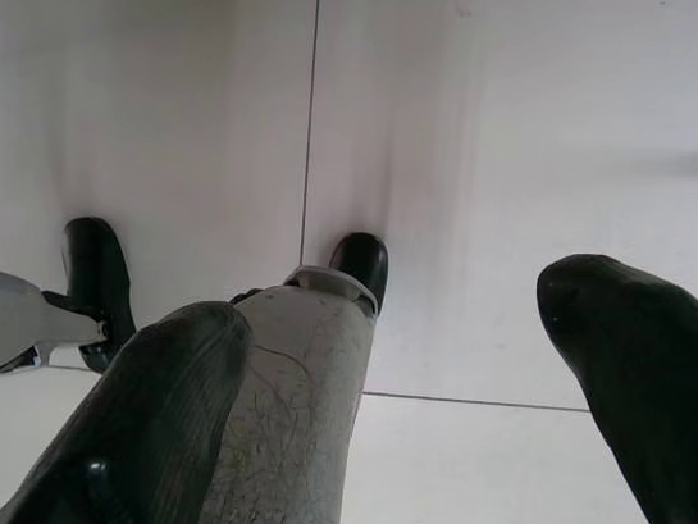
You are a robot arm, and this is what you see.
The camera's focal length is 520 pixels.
Relative to pixel (305, 359), pixel (514, 226) is further back by 16.8 inches.
The camera's distance to pixel (470, 484) comes out to 24.5 inches.
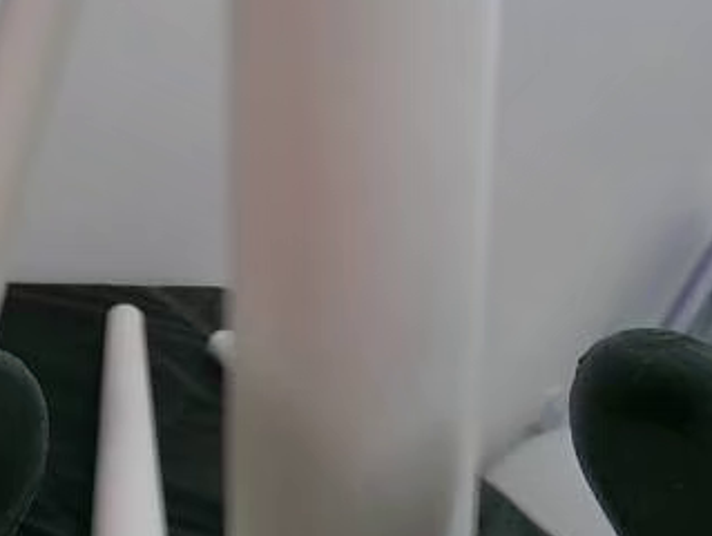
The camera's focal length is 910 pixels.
The camera's distance to pixel (710, 445) comes out to 3.2 inches.
